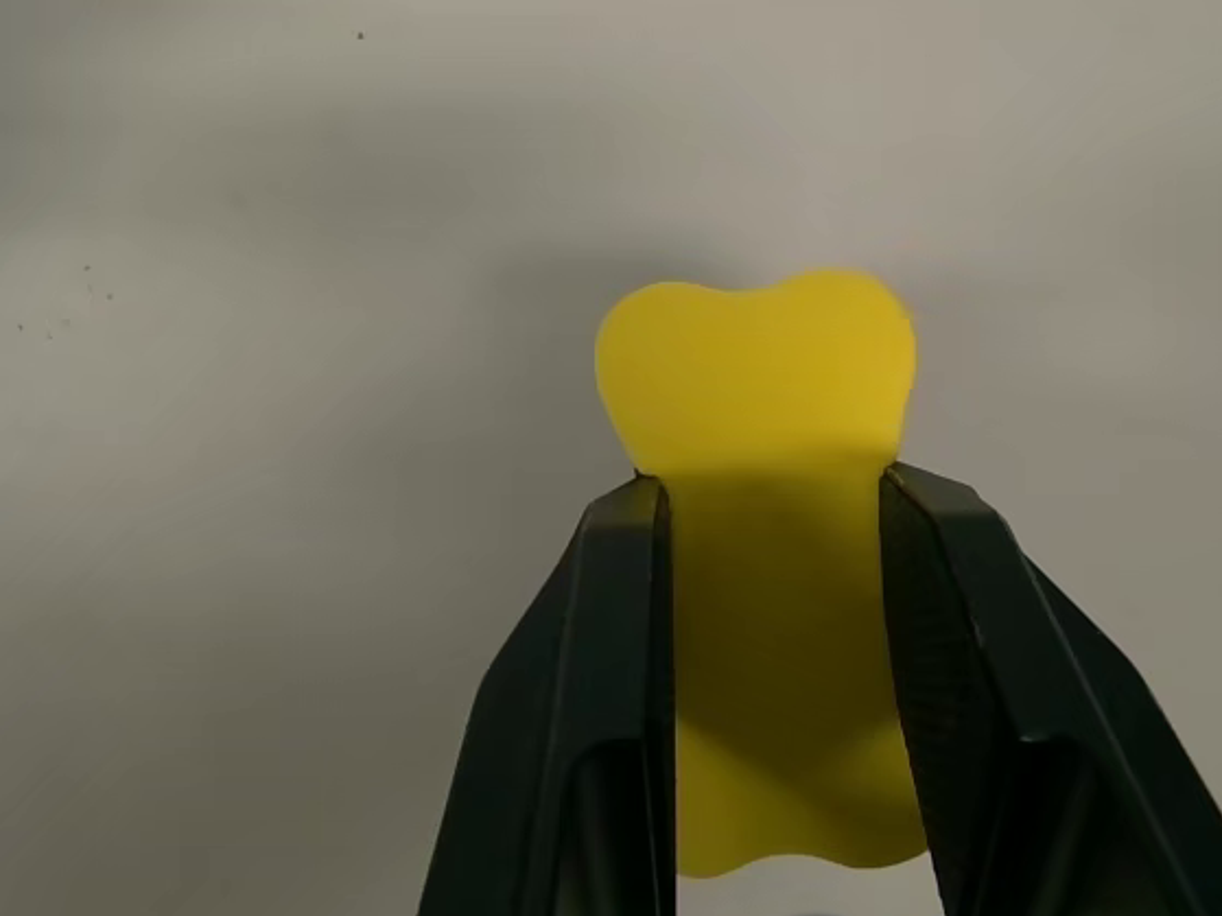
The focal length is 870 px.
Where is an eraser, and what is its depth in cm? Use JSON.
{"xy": [755, 401], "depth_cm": 9.5}
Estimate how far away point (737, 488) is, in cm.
9.3
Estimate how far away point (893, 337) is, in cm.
9.8
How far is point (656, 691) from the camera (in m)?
0.07
